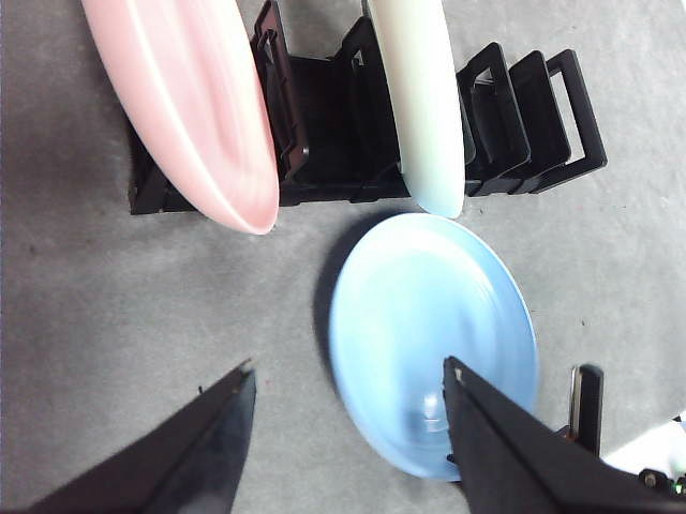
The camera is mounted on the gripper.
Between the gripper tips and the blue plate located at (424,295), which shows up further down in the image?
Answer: The gripper tips are further down in the image.
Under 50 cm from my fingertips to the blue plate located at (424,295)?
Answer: Yes
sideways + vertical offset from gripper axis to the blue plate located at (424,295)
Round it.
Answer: The gripper should go 6 cm right and 10 cm down.
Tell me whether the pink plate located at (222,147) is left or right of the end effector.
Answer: Left.
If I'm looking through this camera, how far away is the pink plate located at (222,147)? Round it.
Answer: Looks like 29 cm.
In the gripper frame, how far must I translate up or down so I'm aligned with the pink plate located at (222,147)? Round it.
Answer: Go 3 cm up.
